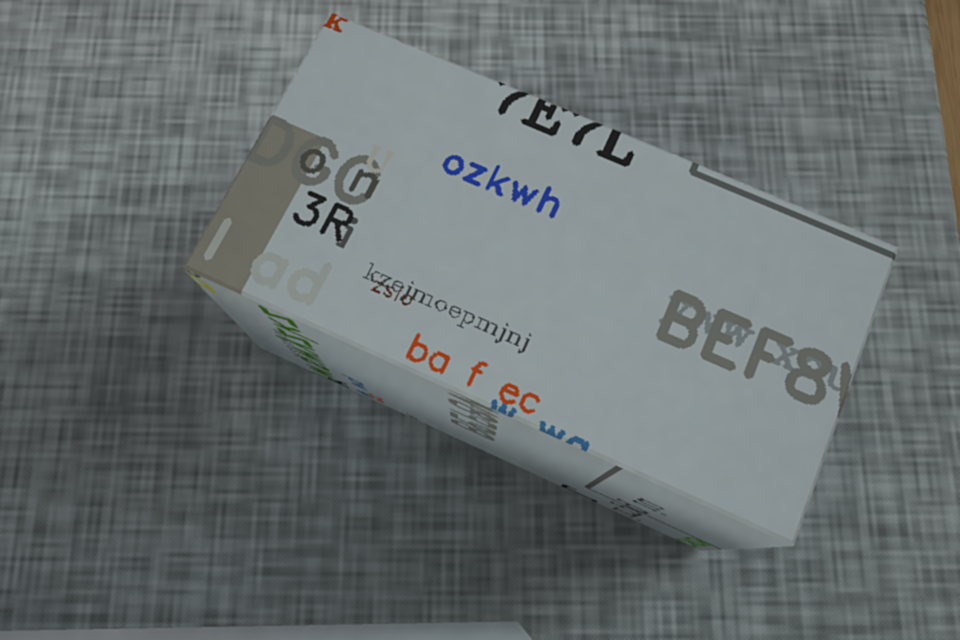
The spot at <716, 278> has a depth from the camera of 190 mm.
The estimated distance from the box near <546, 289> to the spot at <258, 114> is 138 mm.
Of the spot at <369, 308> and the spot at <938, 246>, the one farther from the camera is the spot at <938, 246>.
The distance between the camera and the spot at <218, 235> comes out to 191 mm.
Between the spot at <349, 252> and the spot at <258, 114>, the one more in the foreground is the spot at <349, 252>.
